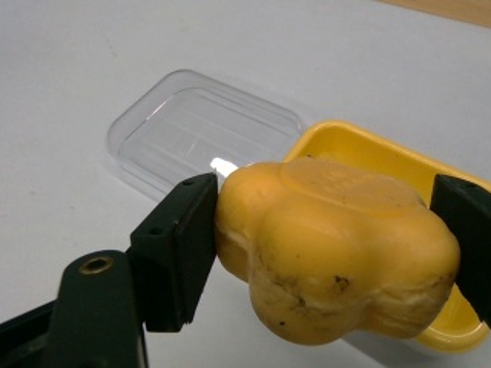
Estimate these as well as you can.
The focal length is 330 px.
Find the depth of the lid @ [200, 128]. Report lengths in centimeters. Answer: About 26.2 centimeters from the camera.
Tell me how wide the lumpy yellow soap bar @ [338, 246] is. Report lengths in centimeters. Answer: The lumpy yellow soap bar @ [338, 246]: about 5.9 centimeters.
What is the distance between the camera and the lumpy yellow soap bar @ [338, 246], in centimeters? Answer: 6.8 centimeters or so.
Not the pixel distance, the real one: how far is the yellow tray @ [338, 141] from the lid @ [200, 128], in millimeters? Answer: My estimate is 114 millimeters.
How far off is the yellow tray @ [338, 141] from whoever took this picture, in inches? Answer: The yellow tray @ [338, 141] sits about 8.4 inches away.
